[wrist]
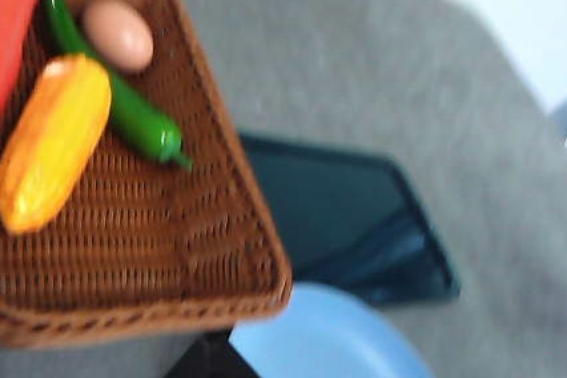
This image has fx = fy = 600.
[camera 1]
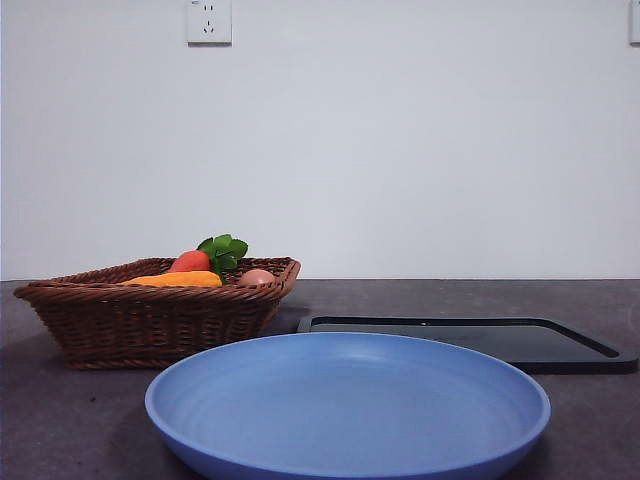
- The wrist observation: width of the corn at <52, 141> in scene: 4.5 cm.
